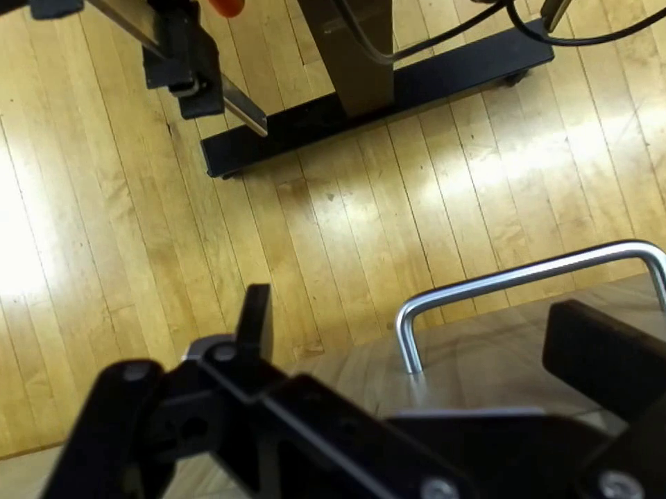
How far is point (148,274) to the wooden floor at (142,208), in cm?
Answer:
Approximately 13.1 cm.
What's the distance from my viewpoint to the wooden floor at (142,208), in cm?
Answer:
Approximately 99.9 cm.
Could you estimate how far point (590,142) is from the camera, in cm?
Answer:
Approximately 89.3 cm.
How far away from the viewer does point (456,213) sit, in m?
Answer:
Approximately 0.927 m.
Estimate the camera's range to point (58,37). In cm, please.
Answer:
Approximately 100.8 cm.
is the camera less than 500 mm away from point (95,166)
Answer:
No.
